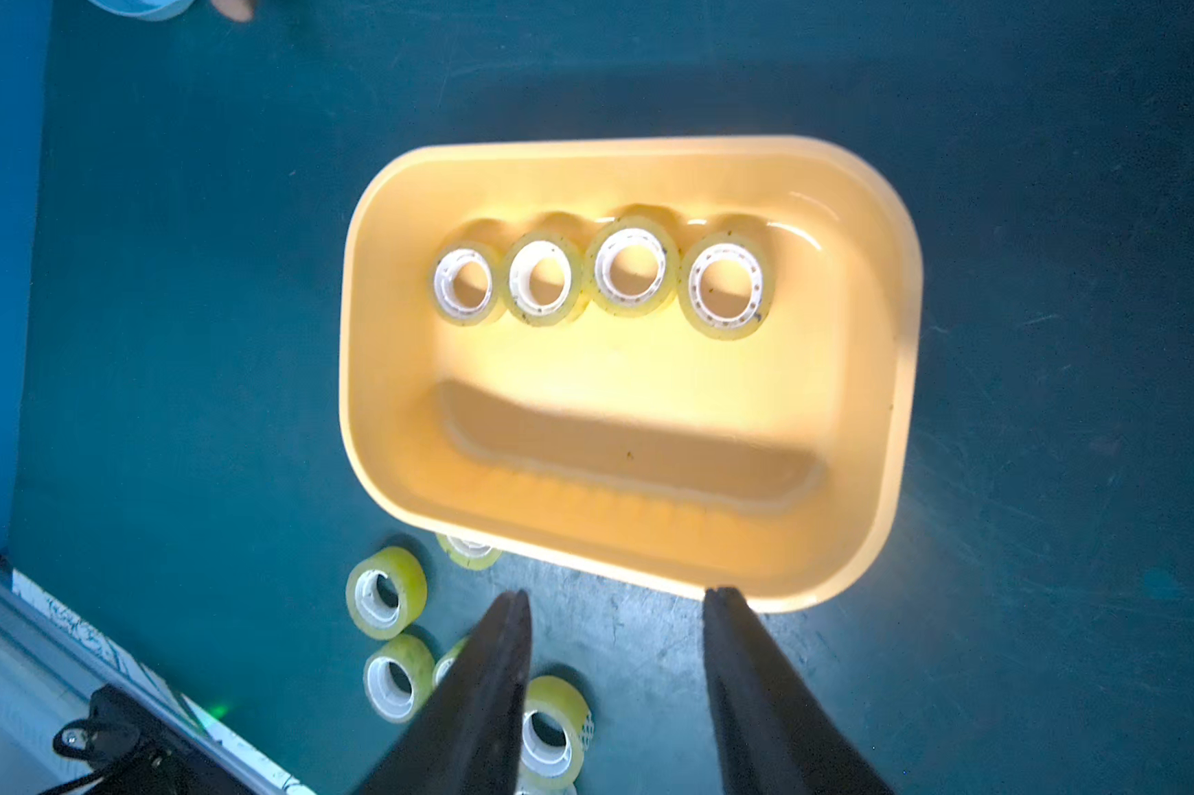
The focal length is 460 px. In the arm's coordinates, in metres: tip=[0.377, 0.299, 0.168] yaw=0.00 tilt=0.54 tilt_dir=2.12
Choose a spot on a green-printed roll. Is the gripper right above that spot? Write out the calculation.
Green-printed roll: pixel (476, 562)
Spot straight below the gripper: (694, 473)
Error right in the picture ≈ -0.122 m
Error up in the picture ≈ -0.053 m
Picture right, in the arm's axes = (cos(yaw), sin(yaw)) = (cos(0.00), sin(0.00)) = (1.000, 0.000)
Picture up, in the arm's axes = (-sin(yaw), cos(yaw)) = (0.000, 1.000)
Move = error right × picture right + error up × picture up = -0.122 × (1.000, 0.000) + (-0.053) × (0.000, 1.000) = (-0.122, -0.053) m
Goal = tip + move = (0.377, 0.299) + (-0.122, -0.053) = (0.255, 0.246) m
Distance to move = √((-0.122)² + (-0.053)²) = 0.133 m
Lined up (within 0.02 m)? 0.133 ≥ 0.02, so no
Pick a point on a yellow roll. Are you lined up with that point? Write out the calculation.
Yellow roll: pixel (636, 233)
Spot straight below the gripper: (694, 473)
Error right in the picture ≈ -0.026 m
Error up in the picture ≈ 0.113 m
Picture right, in the arm's axes = (cos(yaw), sin(yaw)) = (cos(0.00), sin(0.00)) = (1.000, 0.000)
Picture up, in the arm's axes = (-sin(yaw), cos(yaw)) = (0.000, 1.000)
Move = error right × picture right + error up × picture up = -0.026 × (1.000, 0.000) + 0.113 × (0.000, 1.000) = (-0.026, 0.113) m
Goal = tip + move = (0.377, 0.299) + (-0.026, 0.113) = (0.351, 0.412) m
Distance to move = √((-0.026)² + 0.113²) = 0.116 m
Lined up (within 0.02 m)? 0.116 ≥ 0.02, so no
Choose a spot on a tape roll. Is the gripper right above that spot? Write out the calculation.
Tape roll: pixel (380, 613)
Spot straight below the gripper: (694, 473)
Error right in the picture ≈ -0.196 m
Error up in the picture ≈ -0.096 m
Picture right, in the arm's axes = (cos(yaw), sin(yaw)) = (cos(0.00), sin(0.00)) = (1.000, 0.000)
Picture up, in the arm's axes = (-sin(yaw), cos(yaw)) = (0.000, 1.000)
Move = error right × picture right + error up × picture up = -0.196 × (1.000, 0.000) + (-0.096) × (0.000, 1.000) = (-0.196, -0.096) m
Goal = tip + move = (0.377, 0.299) + (-0.196, -0.096) = (0.181, 0.203) m
Distance to move = √((-0.196)² + (-0.096)²) = 0.218 m
Lined up (within 0.02 m)? 0.218 ≥ 0.02, so no
